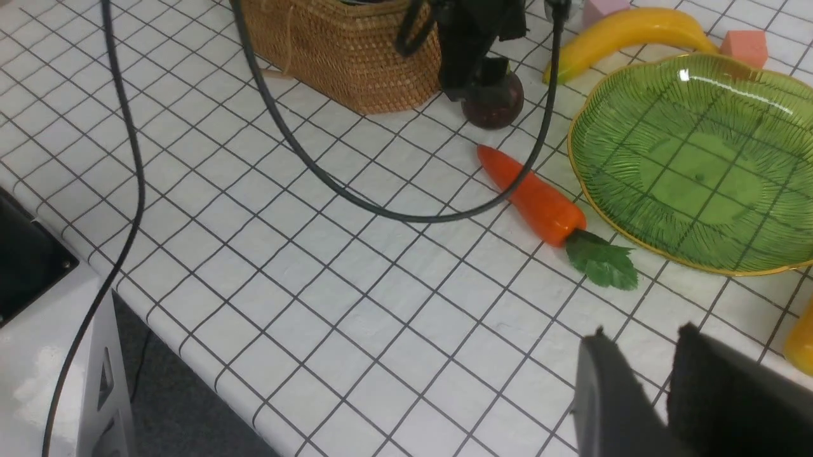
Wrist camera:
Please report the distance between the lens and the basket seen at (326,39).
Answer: about 0.561 m
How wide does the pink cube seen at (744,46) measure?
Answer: about 0.043 m
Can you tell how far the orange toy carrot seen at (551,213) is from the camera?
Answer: about 0.499 m
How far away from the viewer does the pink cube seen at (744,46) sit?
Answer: about 0.584 m
